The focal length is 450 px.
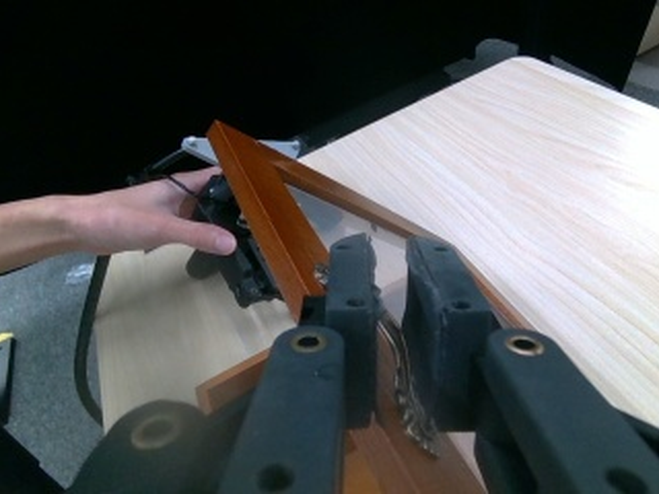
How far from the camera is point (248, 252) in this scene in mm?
350

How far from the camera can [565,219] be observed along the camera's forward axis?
1.261ft

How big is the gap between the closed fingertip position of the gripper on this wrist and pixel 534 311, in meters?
0.265

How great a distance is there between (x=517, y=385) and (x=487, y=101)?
54.0cm

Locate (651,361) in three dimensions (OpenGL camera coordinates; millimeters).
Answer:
(215, -76, -286)

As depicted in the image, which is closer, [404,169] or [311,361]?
[311,361]

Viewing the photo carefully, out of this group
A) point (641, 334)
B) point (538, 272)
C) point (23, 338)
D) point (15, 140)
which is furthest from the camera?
point (23, 338)

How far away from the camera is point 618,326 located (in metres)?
0.307

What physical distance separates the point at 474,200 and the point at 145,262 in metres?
0.347

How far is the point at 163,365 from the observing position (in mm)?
386

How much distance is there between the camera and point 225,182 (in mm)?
347

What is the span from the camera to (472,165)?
1.517ft

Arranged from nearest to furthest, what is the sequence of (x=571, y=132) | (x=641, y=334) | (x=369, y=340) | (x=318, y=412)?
(x=318, y=412) < (x=369, y=340) < (x=641, y=334) < (x=571, y=132)

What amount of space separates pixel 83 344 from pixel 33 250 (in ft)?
0.441

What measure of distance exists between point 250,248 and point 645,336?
0.956ft

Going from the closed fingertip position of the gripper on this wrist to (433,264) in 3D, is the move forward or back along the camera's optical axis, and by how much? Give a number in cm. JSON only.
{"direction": "back", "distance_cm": 1.7}

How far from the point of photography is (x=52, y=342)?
1.405 meters

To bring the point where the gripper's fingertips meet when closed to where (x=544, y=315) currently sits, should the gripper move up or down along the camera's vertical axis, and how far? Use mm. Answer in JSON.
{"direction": "down", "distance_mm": 43}

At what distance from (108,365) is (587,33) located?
4.421 feet

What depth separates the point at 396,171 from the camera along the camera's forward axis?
0.486 m

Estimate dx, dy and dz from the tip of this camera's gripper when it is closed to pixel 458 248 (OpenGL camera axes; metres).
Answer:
(0.101, 0.008, -0.281)

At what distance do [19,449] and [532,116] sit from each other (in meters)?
0.656

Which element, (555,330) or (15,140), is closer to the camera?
(555,330)

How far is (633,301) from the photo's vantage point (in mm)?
317

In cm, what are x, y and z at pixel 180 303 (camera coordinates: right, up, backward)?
(-14.1, -5.4, -43.0)

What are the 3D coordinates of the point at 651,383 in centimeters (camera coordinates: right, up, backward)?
(20.8, -8.8, -27.7)

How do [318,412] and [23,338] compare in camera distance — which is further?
[23,338]
